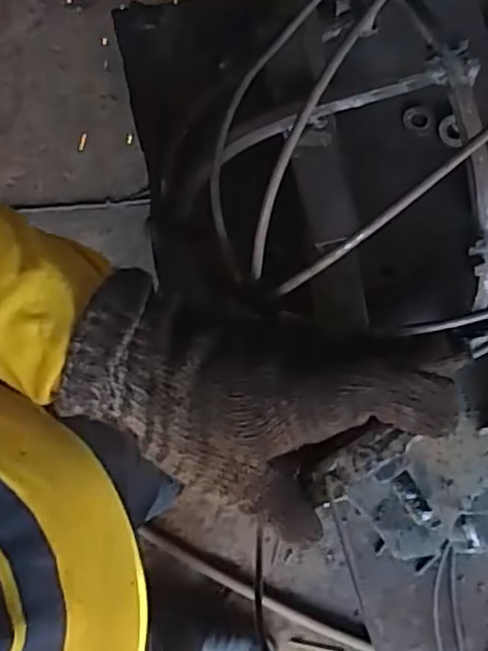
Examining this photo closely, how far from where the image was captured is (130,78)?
0.48 metres

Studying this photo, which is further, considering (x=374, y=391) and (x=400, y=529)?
(x=400, y=529)

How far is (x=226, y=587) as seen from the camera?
3.912 ft

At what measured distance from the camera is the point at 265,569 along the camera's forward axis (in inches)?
47.07

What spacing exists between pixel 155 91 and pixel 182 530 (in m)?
0.93

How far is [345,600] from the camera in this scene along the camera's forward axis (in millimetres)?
1170

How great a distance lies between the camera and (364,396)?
296mm

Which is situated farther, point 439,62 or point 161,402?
point 439,62

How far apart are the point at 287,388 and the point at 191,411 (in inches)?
1.75

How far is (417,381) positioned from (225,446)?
0.09m

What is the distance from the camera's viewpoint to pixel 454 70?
335 millimetres

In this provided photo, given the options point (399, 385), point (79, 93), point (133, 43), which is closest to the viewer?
point (399, 385)

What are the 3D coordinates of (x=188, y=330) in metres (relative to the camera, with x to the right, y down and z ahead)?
(-0.025, 0.002, 0.317)

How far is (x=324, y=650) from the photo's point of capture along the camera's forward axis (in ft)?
3.80

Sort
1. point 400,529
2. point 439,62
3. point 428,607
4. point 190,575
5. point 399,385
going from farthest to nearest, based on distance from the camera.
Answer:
1. point 190,575
2. point 428,607
3. point 400,529
4. point 439,62
5. point 399,385

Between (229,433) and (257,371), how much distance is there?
0.03 meters

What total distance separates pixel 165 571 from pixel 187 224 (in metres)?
0.92

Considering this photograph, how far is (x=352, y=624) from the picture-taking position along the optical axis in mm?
1159

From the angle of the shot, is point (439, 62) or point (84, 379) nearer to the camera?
point (84, 379)

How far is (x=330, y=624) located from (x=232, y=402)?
0.99m

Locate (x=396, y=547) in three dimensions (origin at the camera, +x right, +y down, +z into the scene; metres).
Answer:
(0.091, 0.130, 0.398)

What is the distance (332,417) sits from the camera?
30.3 centimetres

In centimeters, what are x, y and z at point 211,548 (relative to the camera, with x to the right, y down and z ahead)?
(-5.3, 38.9, 122.2)
